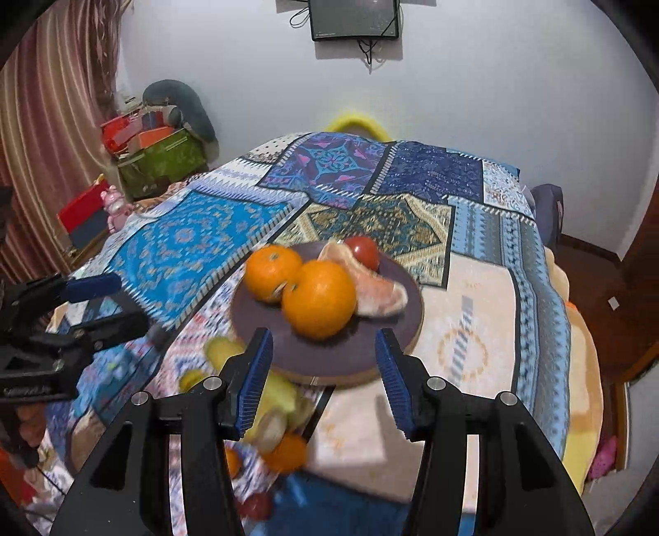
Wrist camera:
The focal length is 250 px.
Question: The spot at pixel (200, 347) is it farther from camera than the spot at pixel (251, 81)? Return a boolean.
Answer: false

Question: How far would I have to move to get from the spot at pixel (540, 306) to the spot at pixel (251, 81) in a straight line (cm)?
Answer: 151.2 cm

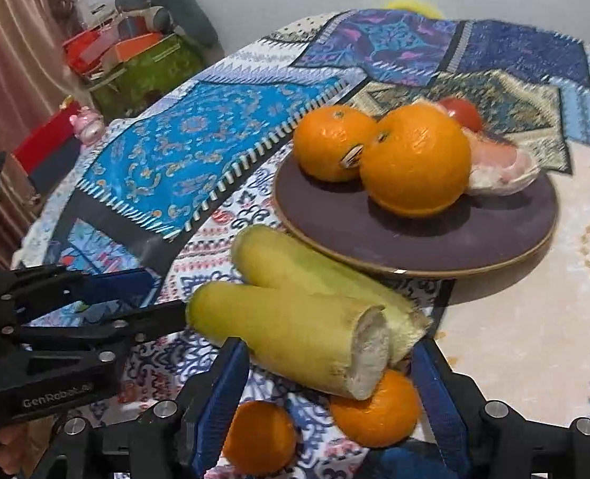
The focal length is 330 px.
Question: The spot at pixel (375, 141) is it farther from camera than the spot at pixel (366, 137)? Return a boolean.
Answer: false

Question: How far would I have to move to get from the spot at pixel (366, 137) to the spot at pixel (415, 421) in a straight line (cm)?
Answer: 16.5 cm

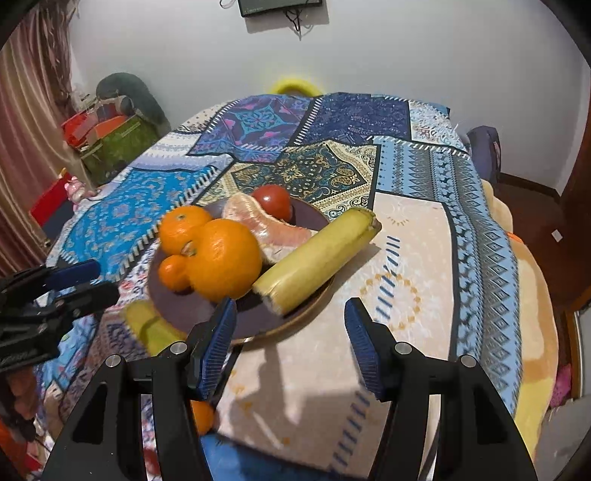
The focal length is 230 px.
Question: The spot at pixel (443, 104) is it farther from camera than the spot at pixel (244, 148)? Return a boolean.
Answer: true

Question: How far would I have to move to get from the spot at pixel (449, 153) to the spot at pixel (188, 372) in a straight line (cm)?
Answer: 42.0 cm

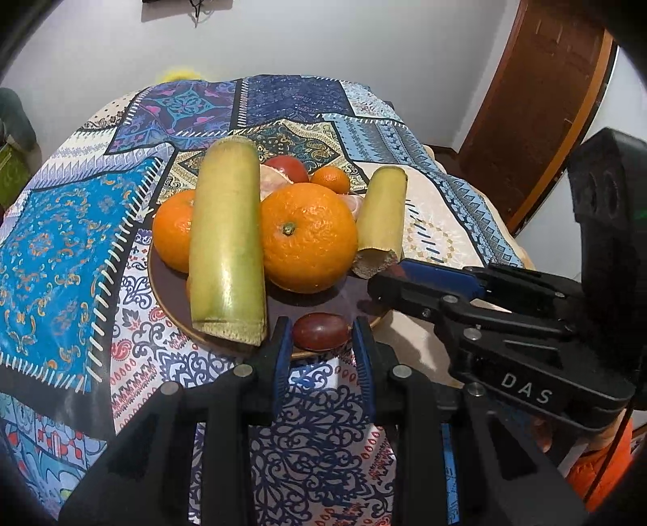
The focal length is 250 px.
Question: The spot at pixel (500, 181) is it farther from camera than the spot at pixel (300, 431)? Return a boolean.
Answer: true

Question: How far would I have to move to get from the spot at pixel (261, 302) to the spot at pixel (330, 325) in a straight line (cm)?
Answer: 3.5 cm

